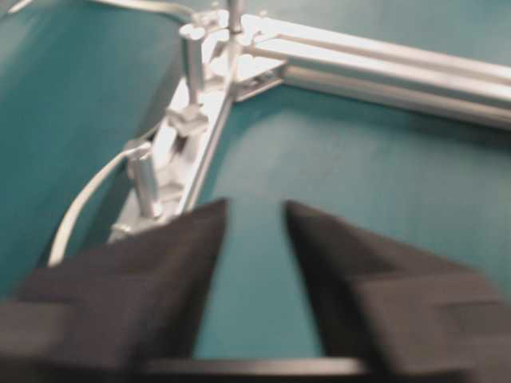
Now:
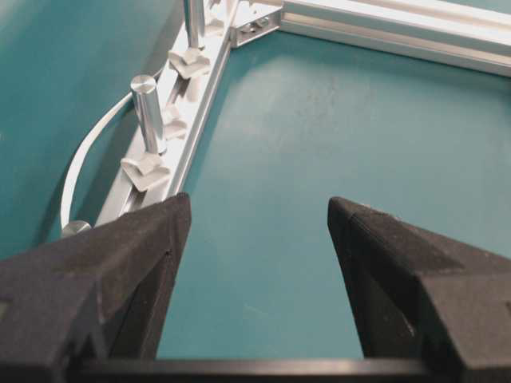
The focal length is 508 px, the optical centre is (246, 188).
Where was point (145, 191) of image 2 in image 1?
hidden
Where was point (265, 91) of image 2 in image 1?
[268, 147]
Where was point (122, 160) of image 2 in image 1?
[113, 226]
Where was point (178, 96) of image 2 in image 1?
[175, 156]
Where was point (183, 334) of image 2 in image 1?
out of view
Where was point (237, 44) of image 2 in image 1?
[239, 98]
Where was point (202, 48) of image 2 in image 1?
[201, 104]
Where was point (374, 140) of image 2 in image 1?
[384, 201]
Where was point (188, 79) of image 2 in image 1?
[186, 137]
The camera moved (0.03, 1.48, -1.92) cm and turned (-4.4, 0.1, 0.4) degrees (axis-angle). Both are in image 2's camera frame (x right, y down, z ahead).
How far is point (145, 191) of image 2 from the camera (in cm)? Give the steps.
Same point in image 1: hidden, so can't triangulate
Estimated depth ~ 27.3 cm
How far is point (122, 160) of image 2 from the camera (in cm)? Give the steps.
Same point in image 1: (113, 226)
Lens distortion: small
With the camera's turn undone = (113, 226) rotated by (4.4, -0.1, -0.4) degrees = (113, 188)
Parallax in y = 188 - 160 = 28 px
Pixels from centre = 188 - 188 = 0 px
Depth = (focal length * move down - pixels from centre * move ahead) / parallax = (508 * 1.48 - 0 * (-1.92)) / 28 = (751.84 - 0) / 28 = 751.84 / 28 = 26.9 cm
